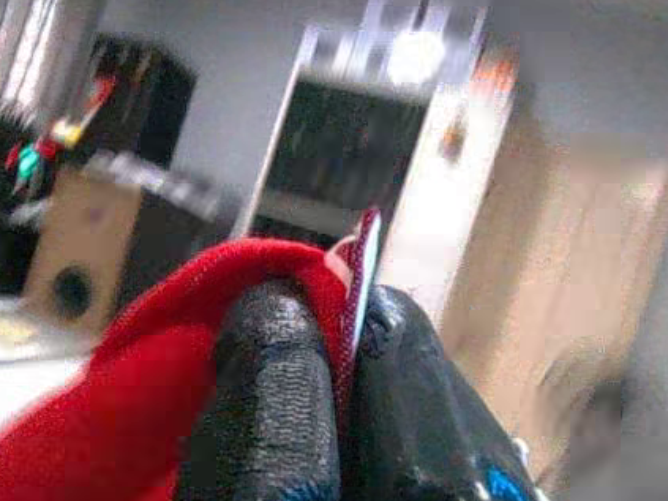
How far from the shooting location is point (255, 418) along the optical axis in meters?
0.060

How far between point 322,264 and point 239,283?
0.015m

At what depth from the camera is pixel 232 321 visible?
0.076 m

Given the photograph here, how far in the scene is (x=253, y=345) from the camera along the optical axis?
0.069 meters

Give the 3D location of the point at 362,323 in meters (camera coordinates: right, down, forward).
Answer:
(0.003, 0.009, 0.078)

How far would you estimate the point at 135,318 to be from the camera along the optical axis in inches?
4.21

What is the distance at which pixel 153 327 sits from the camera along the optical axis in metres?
0.105

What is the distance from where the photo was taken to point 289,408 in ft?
0.202

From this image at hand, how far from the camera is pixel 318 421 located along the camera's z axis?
0.202ft

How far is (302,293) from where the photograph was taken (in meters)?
0.082

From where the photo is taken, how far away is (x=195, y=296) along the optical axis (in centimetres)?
10.1

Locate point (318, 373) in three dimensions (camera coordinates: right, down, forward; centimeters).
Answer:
(-0.2, 1.3, 6.8)

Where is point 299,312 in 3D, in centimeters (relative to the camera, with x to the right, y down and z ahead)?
(-0.4, 0.7, 7.6)
